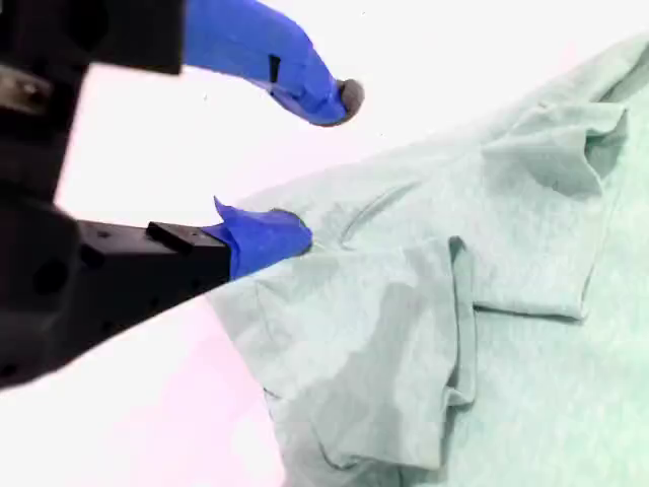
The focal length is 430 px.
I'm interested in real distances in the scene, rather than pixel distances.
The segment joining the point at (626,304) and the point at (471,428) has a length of 2 inches.
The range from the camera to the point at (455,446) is 5 inches.
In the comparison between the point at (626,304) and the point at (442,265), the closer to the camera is the point at (626,304).
